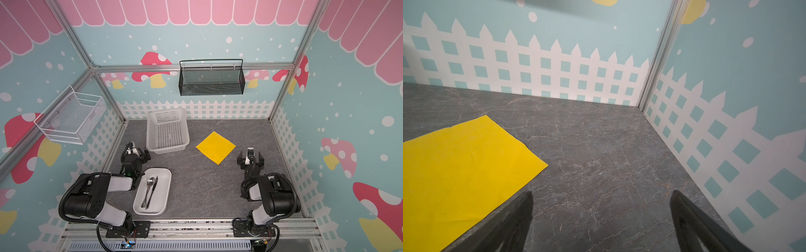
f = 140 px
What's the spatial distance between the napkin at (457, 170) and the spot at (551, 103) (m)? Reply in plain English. The distance is about 0.252 m.
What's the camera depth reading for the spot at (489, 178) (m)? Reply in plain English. I'd say 0.212 m.
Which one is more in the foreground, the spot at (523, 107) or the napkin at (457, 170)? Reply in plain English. The napkin at (457, 170) is closer.
